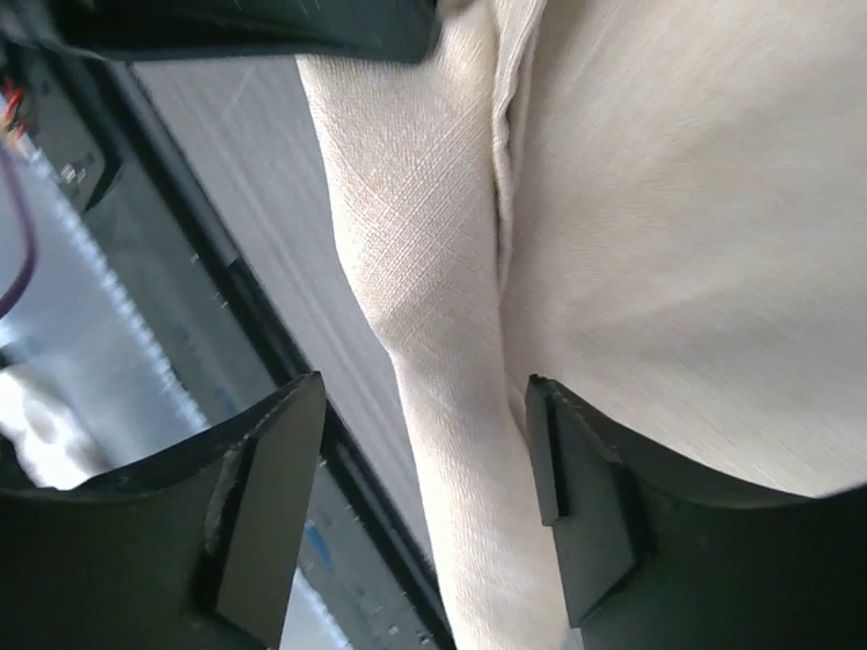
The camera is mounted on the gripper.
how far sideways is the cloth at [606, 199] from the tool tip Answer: right 0.046m
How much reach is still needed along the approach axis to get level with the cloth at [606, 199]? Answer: 0.030m
